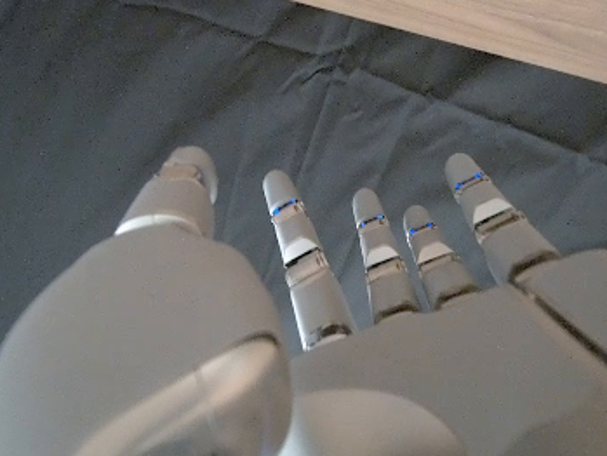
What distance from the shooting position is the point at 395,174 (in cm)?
47.4

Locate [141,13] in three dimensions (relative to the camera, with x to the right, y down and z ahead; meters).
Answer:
(-0.251, -0.309, 0.619)

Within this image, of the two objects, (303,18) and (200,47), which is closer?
(303,18)

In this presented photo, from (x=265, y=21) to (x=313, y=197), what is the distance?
22.7 cm

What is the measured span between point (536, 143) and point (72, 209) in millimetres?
756

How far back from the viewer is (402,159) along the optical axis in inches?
18.37

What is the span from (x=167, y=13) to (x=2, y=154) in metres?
0.488

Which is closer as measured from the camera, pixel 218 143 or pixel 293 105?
pixel 293 105

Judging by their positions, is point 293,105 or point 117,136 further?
point 117,136

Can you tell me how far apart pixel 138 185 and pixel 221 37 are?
263 mm

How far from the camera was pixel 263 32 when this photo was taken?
52.5 centimetres

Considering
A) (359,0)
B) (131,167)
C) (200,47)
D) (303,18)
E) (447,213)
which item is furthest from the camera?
(131,167)

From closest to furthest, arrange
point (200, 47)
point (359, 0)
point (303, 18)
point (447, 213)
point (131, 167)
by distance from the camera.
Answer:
point (359, 0) → point (447, 213) → point (303, 18) → point (200, 47) → point (131, 167)

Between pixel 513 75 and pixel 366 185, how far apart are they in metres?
0.199

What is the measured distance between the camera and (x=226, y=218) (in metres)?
0.594

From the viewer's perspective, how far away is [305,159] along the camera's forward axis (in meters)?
0.524

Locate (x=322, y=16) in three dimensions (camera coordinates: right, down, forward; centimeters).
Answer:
(2.5, -24.6, 48.5)

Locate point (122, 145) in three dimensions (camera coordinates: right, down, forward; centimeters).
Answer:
(-30.1, -12.8, 66.7)

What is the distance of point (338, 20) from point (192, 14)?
9.15 inches

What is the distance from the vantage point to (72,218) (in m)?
0.741

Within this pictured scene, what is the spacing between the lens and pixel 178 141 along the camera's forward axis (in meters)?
0.614

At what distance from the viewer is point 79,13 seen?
68.6 cm

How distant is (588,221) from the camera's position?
1.284 feet
